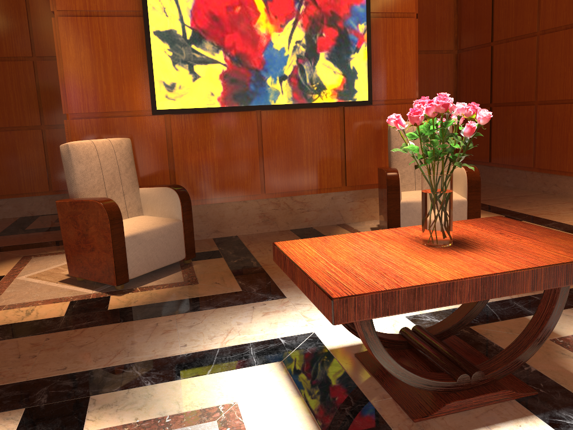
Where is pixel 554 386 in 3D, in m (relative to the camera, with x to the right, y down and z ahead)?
(1.03, 0.73, 1.90)

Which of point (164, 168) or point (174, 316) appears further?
point (164, 168)

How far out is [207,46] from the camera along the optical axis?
164 inches

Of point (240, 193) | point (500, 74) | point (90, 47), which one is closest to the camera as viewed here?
point (90, 47)

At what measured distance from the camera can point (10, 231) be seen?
5249mm

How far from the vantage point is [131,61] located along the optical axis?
409 centimetres

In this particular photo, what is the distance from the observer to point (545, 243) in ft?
6.34

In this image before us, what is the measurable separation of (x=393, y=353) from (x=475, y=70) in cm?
582

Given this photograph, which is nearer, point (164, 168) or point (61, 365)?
point (61, 365)

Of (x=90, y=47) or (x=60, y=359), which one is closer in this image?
(x=60, y=359)

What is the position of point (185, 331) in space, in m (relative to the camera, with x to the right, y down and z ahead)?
(-0.52, 0.70, 2.55)

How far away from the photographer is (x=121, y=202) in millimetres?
3657

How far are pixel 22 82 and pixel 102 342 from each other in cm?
450

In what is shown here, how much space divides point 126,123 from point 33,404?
8.63 feet

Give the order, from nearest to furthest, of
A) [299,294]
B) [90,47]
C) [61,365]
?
[61,365] < [299,294] < [90,47]

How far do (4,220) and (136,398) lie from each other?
4.85 metres

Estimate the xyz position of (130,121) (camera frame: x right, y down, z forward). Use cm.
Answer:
(-130, -61, 415)

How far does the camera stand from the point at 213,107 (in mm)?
4252

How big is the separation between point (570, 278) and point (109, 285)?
8.97 ft

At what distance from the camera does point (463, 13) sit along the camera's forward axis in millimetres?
7085

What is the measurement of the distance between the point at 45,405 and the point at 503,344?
196cm

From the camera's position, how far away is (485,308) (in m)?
2.66

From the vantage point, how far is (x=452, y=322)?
2.22m
